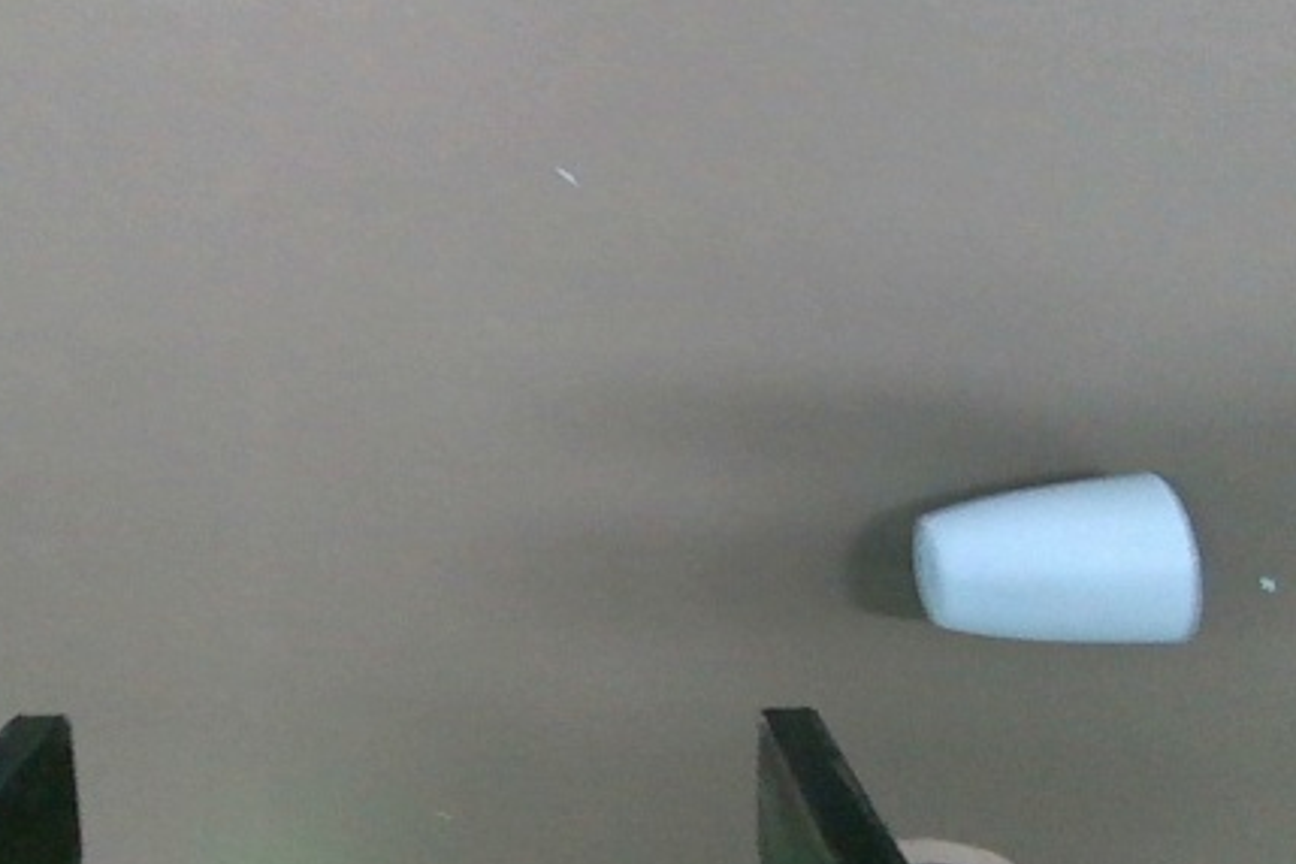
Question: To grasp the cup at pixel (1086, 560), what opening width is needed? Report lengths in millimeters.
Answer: 71 mm

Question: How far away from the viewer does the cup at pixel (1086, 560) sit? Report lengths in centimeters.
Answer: 52.3 cm

